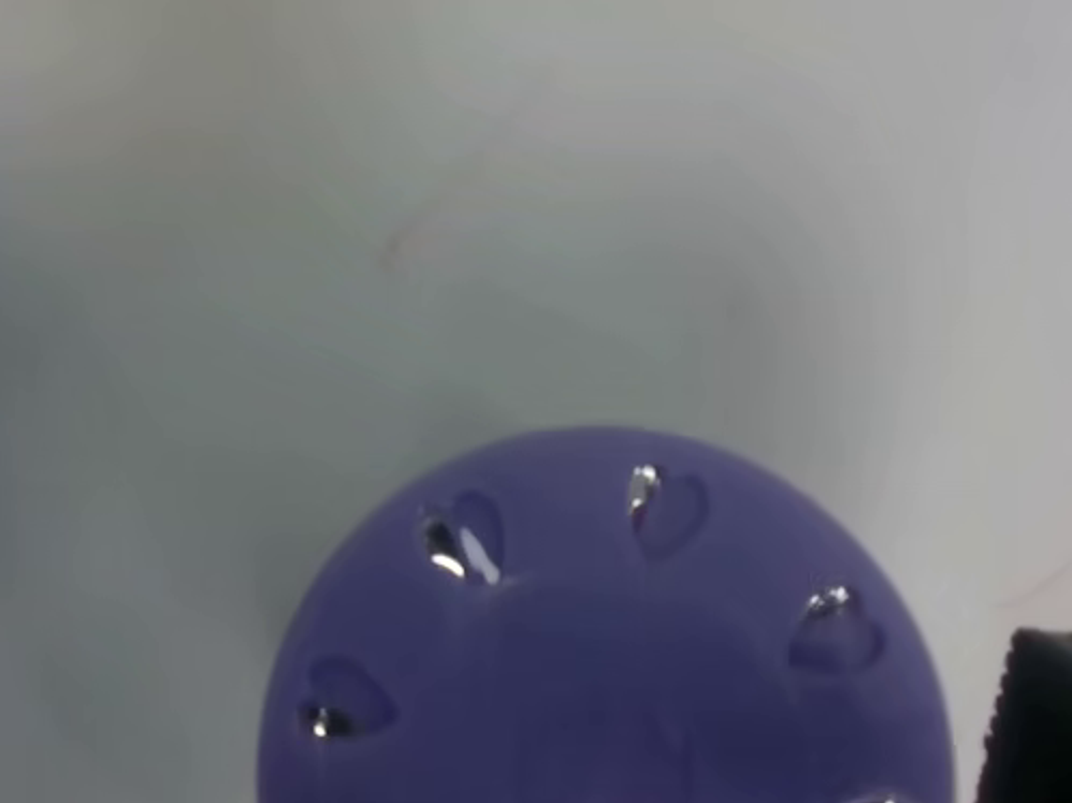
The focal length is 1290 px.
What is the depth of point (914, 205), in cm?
19.5
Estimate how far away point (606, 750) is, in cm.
13.5
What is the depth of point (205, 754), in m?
0.184
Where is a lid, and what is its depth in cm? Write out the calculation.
Pixel: (611, 681)
Edge pixels: (271, 672), (935, 672)
Size in the image = 935 − 271 = 664 px
True size ≈ 7.0 cm
Distance = focal length × true size / size in the image = 1290 × 7.0 / 664 = 13.6 cm
